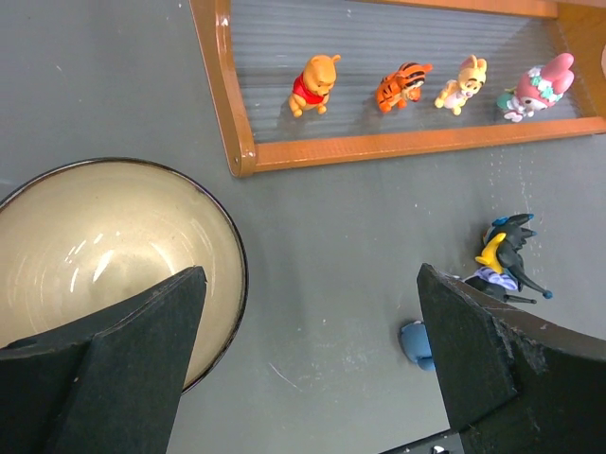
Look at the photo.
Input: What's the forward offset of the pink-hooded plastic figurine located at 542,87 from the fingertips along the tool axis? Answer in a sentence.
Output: Along where the gripper points, the separation between its tips and the pink-hooded plastic figurine located at 542,87 is 25.1 centimetres.
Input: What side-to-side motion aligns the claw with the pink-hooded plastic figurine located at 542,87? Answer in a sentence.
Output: Measured sideways from the fingers, the position of the pink-hooded plastic figurine located at 542,87 is 22.2 centimetres right.
